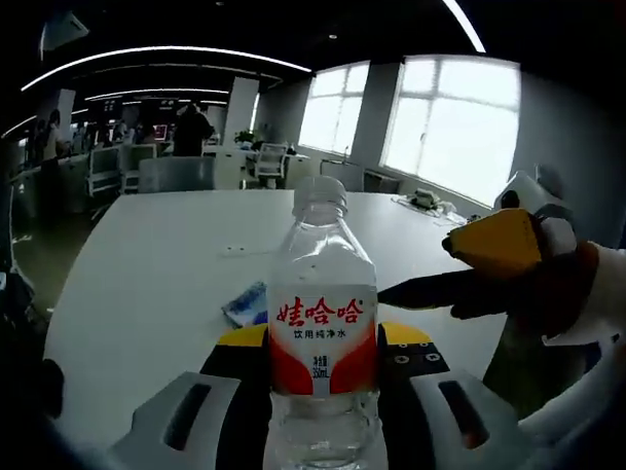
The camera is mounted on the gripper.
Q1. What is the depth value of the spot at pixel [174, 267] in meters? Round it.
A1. I'd say 0.4 m.

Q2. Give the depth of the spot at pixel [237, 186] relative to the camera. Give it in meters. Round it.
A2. It's about 3.1 m away.

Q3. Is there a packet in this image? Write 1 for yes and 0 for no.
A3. 1

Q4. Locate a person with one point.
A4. [190, 130]

